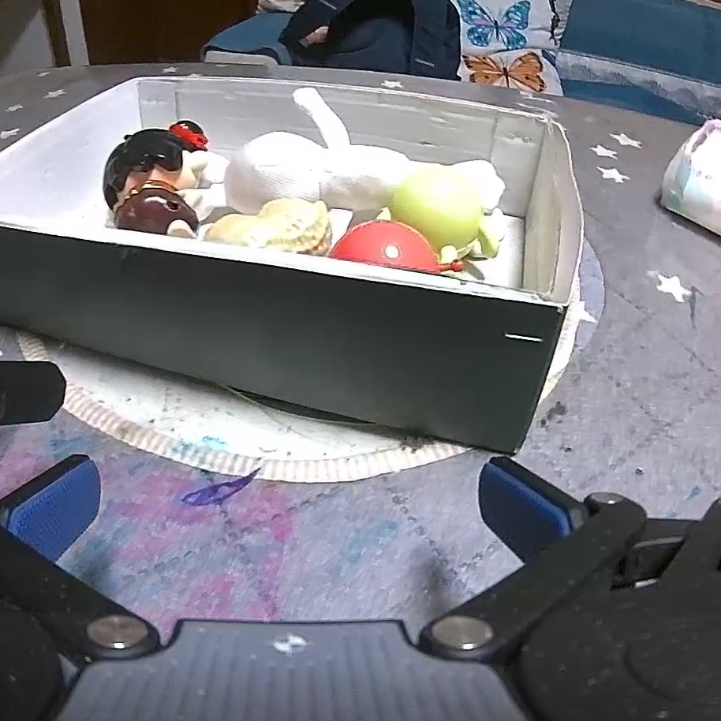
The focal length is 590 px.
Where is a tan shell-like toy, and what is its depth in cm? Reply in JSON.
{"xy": [280, 226], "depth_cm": 27.0}
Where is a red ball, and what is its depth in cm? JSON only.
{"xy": [386, 245], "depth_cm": 23.6}
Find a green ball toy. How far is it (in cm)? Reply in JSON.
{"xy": [435, 207], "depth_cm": 26.8}
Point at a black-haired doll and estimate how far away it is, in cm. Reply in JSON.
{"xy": [143, 176], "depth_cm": 29.8}
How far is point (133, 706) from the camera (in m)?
0.04
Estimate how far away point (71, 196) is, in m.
0.35
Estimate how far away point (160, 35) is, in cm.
234.1
